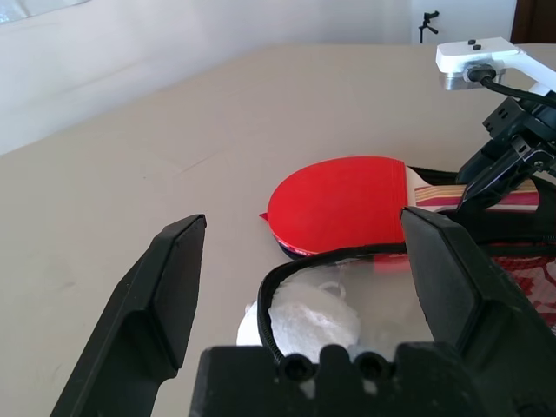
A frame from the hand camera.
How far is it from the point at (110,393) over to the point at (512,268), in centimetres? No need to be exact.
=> roughly 29 centimetres
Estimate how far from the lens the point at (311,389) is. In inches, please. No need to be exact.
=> roughly 2 inches
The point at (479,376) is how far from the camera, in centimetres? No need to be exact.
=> roughly 8 centimetres
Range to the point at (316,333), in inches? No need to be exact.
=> roughly 8 inches
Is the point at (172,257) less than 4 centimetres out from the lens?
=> no
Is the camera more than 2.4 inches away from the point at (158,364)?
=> yes
